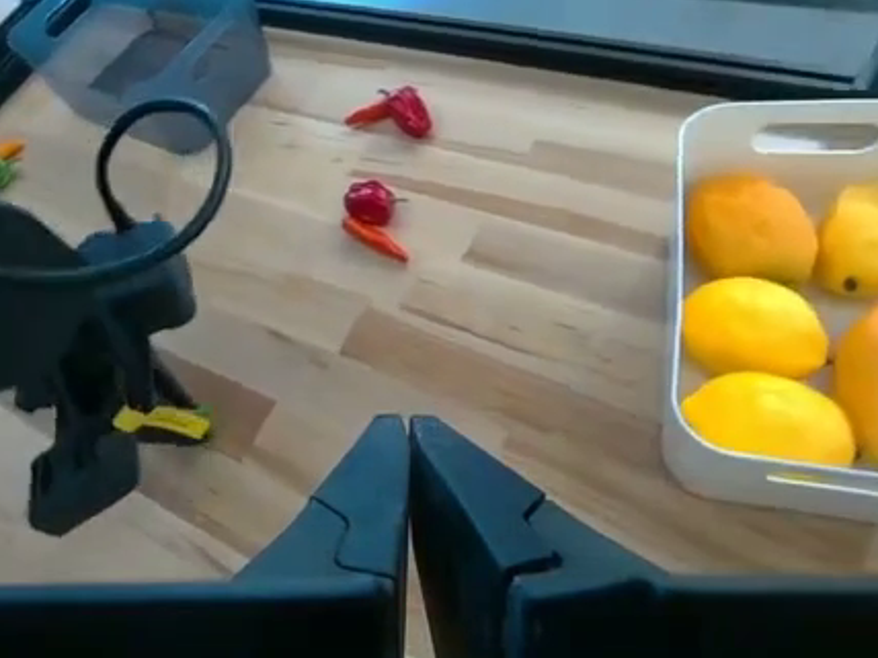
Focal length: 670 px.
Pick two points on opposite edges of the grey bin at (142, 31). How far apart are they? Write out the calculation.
Physical span ~ 22.6 cm
Edges: (9, 42), (265, 42)
Apparent span = 265 - 9 = 256 px
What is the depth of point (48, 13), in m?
0.601
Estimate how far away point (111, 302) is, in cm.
30.8
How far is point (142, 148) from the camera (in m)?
0.575
